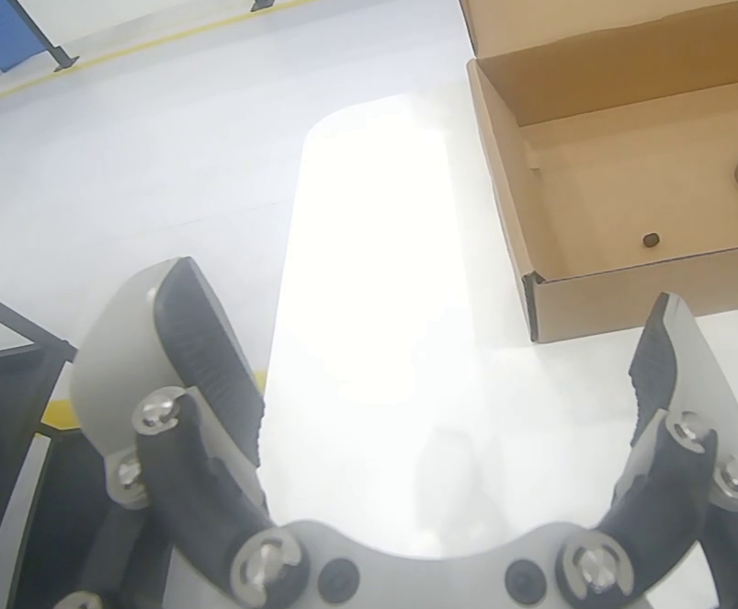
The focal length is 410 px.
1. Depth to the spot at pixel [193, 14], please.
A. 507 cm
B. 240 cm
B.
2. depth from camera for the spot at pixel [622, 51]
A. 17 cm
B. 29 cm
B.
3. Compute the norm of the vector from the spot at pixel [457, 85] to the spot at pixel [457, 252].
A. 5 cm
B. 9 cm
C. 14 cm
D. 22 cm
D.
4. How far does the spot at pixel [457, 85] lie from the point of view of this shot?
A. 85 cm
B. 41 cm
B.
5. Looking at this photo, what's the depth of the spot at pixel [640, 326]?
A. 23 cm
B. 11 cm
A.
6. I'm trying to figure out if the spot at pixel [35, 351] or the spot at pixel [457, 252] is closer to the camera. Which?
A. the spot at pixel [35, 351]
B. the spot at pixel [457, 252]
B.
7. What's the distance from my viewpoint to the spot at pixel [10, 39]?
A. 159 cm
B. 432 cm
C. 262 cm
C.
